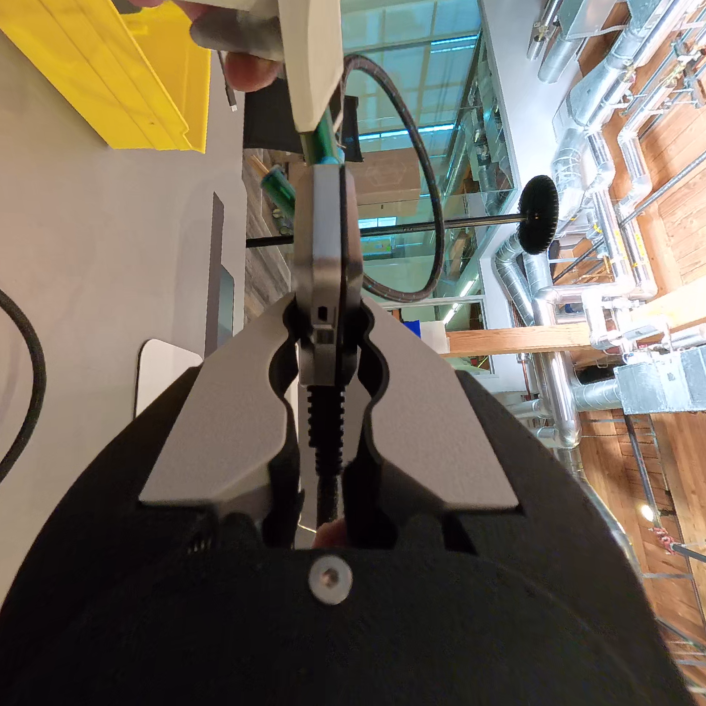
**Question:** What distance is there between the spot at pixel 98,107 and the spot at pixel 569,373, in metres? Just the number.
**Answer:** 3.55

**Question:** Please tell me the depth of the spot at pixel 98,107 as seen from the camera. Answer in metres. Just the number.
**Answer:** 0.31

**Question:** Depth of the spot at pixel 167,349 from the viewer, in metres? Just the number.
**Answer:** 0.46

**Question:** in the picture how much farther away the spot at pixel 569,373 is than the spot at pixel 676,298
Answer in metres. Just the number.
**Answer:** 0.85

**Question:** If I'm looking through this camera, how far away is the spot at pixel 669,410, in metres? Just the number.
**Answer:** 2.15

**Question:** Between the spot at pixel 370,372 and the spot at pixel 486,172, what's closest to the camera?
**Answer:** spot at pixel 370,372

